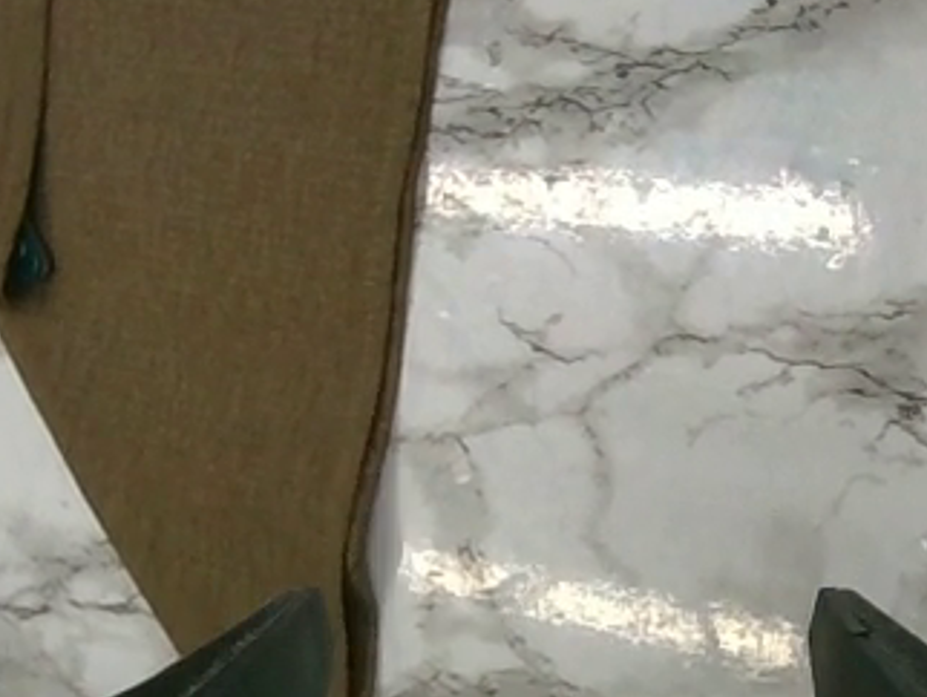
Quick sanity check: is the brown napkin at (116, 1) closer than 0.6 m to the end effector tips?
yes

